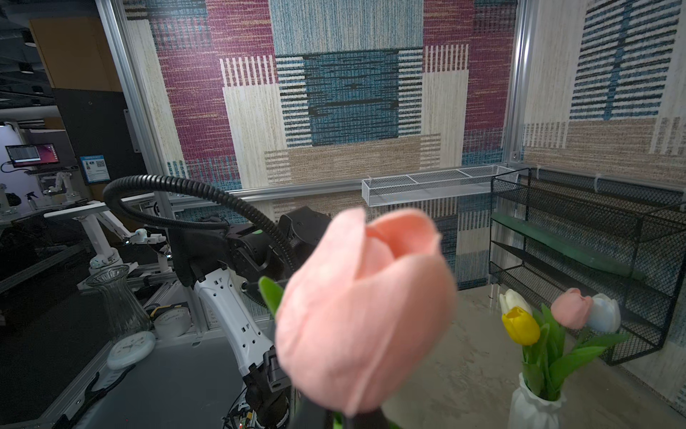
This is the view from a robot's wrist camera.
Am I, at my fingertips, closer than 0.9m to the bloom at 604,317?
Yep.
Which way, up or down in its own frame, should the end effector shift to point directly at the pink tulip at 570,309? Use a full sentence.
For pointing at the pink tulip at 570,309, the required vertical shift in the gripper's frame is down.
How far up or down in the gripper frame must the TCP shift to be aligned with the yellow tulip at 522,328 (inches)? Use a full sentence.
The TCP, moving up or down in the gripper's frame to center on the yellow tulip at 522,328, needs to go 6in down.
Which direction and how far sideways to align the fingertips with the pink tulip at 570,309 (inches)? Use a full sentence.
In the left-right direction, the pink tulip at 570,309 is displaced from the claw by 11in to the right.
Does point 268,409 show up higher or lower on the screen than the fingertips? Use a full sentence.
In the camera image, point 268,409 appears lower than the fingertips.
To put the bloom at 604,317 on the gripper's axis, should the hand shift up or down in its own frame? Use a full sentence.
In gripper coordinates, pointing straight at the bloom at 604,317 requires the gripper to move down.
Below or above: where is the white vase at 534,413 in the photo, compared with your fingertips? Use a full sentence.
The white vase at 534,413 appears below the fingertips in the photo.
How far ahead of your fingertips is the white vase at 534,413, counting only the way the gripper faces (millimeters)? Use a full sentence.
Along where the gripper points, the separation between its tips and the white vase at 534,413 is 125mm.
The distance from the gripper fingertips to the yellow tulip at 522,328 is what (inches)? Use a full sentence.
The Euclidean distance from the gripper fingertips to the yellow tulip at 522,328 is 12in.
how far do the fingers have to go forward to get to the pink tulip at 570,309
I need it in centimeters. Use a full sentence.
To be level with the pink tulip at 570,309, the gripper must still advance 15cm.
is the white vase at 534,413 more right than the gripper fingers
Yep.
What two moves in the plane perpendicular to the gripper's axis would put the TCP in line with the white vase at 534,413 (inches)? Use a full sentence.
The in-plane displacement from the gripper axis to the white vase at 534,413 amounts to 11in to the right and 12in down.
